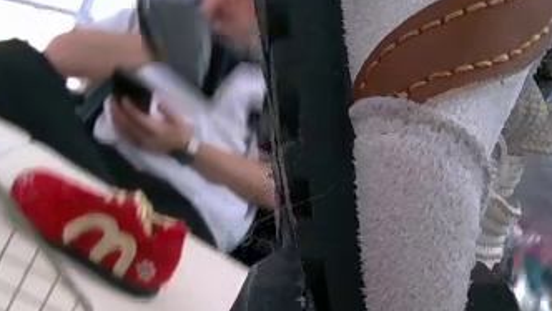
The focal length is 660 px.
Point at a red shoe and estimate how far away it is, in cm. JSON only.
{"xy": [113, 233], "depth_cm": 54.3}
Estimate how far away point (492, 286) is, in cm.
7.8
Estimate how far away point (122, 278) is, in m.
0.55
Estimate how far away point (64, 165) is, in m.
0.72
